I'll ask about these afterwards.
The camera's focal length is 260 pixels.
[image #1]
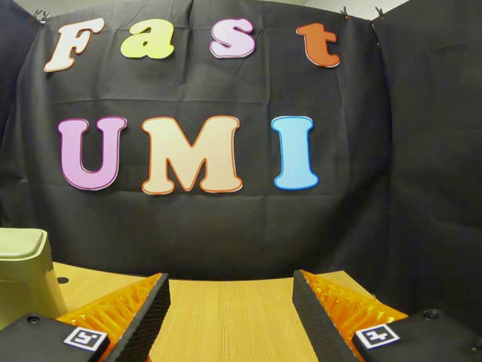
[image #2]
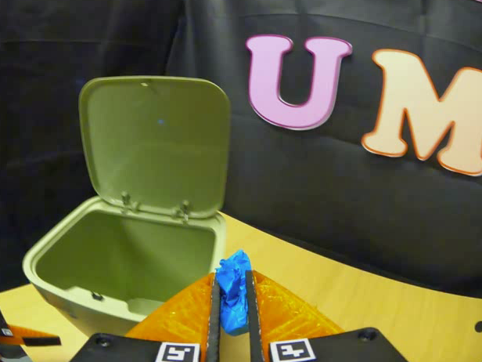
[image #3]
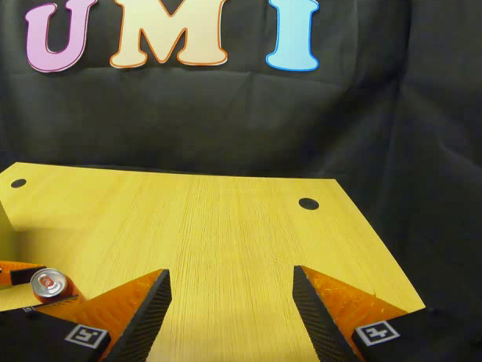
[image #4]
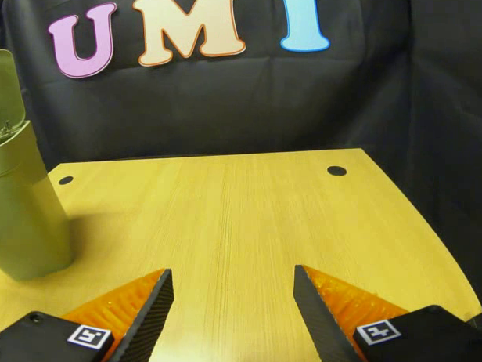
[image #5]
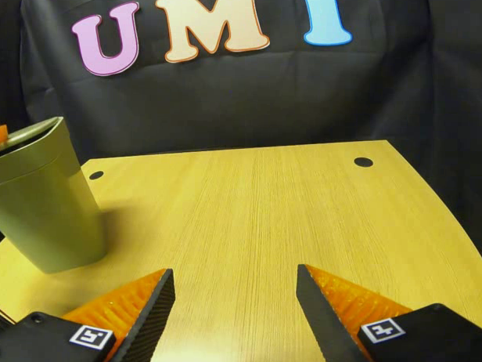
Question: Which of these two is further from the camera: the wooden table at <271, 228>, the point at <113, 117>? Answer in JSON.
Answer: {"value": "point at <113, 117>"}

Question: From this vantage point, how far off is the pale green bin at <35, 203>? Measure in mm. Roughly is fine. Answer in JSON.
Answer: {"value_mm": 309}

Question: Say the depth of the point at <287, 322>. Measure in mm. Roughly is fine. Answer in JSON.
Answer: {"value_mm": 298}

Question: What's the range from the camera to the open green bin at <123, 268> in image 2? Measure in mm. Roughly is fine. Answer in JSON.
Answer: {"value_mm": 372}

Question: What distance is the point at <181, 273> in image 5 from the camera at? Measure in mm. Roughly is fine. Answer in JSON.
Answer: {"value_mm": 392}

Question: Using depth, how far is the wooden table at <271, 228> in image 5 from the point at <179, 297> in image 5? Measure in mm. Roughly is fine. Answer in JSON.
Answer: {"value_mm": 223}

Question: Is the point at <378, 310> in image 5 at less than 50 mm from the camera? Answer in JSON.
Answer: {"value": false}

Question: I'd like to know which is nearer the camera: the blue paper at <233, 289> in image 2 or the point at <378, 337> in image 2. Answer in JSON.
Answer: {"value": "point at <378, 337> in image 2"}

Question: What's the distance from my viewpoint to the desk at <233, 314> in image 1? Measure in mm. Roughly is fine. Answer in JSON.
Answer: {"value_mm": 578}

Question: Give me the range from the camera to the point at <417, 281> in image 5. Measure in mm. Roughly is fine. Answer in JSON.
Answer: {"value_mm": 310}

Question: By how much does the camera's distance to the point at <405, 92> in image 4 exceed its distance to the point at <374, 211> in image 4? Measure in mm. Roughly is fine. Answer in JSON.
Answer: {"value_mm": 268}

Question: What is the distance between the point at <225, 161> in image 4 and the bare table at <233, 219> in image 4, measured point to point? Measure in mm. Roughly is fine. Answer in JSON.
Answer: {"value_mm": 283}

